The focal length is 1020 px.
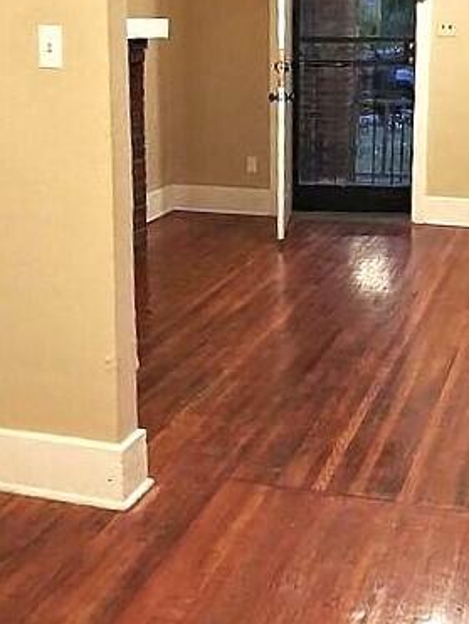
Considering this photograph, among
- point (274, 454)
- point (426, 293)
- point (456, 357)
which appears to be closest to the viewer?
point (274, 454)

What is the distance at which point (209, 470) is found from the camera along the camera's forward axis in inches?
122

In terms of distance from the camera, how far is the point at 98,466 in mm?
2852

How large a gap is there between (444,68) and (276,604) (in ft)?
15.7

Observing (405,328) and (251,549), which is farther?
(405,328)

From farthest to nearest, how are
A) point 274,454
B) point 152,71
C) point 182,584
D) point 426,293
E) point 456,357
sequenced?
point 152,71
point 426,293
point 456,357
point 274,454
point 182,584

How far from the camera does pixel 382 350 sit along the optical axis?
418cm

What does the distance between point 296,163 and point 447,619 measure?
5.33 m

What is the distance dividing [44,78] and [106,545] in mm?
1209

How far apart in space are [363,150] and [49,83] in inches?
193

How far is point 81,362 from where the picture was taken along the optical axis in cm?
281

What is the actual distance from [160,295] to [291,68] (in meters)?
2.47

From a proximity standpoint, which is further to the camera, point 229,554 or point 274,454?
point 274,454

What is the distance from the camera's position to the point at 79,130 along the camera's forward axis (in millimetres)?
2632

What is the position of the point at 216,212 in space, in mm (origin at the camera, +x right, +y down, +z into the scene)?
(-129, -698, 7171)

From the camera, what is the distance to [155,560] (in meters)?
2.60

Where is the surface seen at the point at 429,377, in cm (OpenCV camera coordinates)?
(74, 25, 386)

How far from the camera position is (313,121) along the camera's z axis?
7.32 meters

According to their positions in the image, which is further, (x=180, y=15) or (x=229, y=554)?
(x=180, y=15)

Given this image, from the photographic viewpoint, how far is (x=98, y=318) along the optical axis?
276cm

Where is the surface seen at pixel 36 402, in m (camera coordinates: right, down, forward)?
(-0.55, 0.25, 2.89)

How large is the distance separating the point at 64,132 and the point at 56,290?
430mm

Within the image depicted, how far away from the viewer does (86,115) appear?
2.61m
